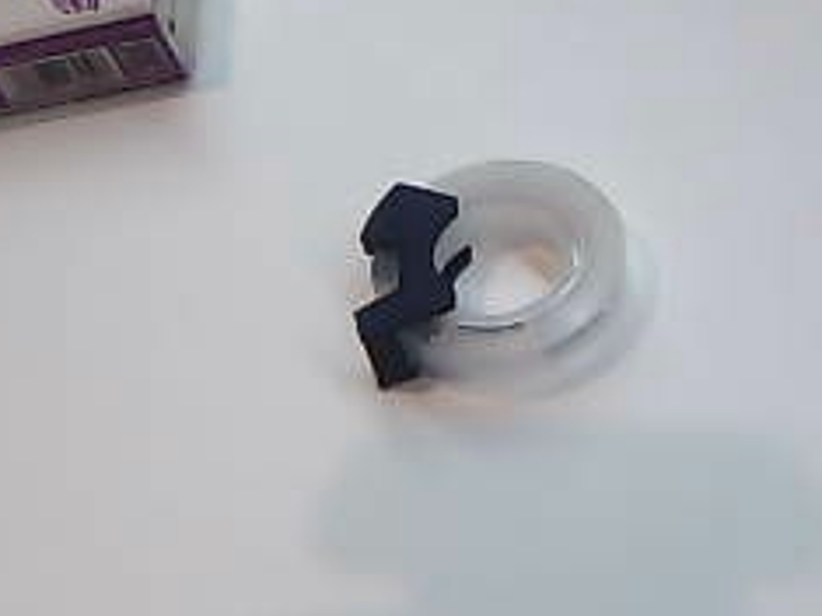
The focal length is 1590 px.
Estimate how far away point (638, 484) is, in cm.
28.8
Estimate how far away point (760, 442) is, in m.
0.284
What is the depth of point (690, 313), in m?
0.304
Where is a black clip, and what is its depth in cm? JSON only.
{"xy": [407, 215], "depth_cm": 31.9}
